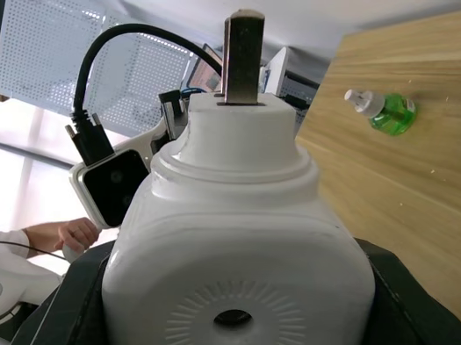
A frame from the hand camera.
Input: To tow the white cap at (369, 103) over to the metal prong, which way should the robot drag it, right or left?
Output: left
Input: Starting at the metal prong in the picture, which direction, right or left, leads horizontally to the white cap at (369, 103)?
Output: right
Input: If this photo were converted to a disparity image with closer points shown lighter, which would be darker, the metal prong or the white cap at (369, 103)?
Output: the white cap
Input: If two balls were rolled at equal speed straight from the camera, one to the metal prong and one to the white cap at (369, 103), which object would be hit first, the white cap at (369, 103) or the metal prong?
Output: the metal prong
